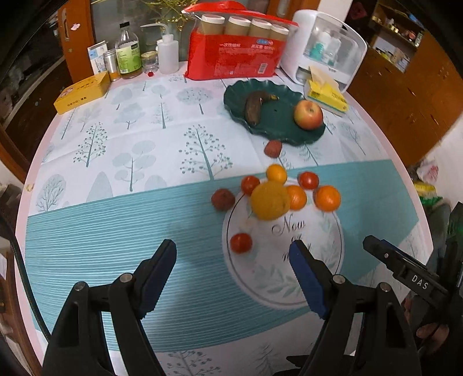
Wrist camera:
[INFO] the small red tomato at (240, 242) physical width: 0.028 m.
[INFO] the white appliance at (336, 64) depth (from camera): 0.395 m.
